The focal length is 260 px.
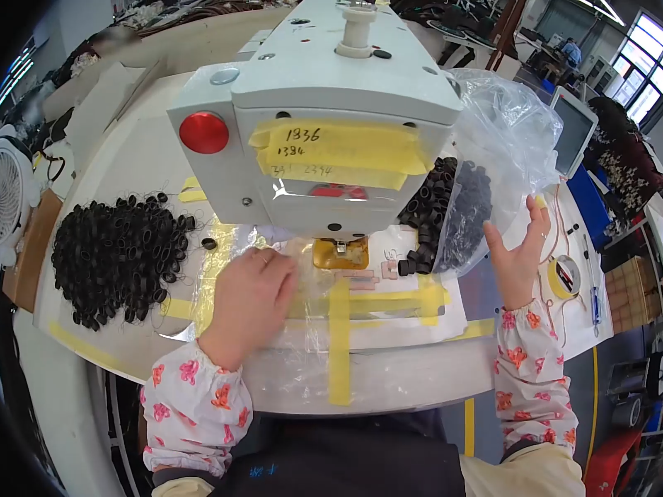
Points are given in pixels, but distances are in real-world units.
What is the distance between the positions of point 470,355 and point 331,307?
0.664ft

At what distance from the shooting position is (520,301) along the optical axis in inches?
9.33

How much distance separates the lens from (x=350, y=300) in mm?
310

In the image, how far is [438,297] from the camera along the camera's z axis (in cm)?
31.9

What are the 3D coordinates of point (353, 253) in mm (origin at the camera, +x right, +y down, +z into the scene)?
(30, 7, 340)

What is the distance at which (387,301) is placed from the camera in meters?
0.313

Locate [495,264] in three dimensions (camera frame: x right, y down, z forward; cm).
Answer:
(19.0, 2.0, 25.1)

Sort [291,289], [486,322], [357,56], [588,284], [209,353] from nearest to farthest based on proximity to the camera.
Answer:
[357,56] < [209,353] < [291,289] < [486,322] < [588,284]

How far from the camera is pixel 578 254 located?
0.391 metres

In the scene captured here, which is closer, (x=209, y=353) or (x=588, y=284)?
(x=209, y=353)

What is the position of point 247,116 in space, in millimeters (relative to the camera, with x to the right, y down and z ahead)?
(-41, -62, 105)

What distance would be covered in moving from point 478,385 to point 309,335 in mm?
241

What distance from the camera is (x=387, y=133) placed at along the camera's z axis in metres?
0.112

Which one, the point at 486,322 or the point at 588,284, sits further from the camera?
the point at 588,284

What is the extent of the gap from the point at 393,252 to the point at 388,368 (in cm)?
15.6

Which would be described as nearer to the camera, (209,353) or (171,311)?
(209,353)

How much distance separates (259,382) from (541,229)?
383mm

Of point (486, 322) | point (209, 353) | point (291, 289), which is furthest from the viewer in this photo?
point (486, 322)

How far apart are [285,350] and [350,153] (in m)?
0.233

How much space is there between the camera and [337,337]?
0.288 meters

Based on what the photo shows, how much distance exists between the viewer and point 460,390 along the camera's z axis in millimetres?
268

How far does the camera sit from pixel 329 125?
0.359 ft

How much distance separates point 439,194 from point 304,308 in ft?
0.842
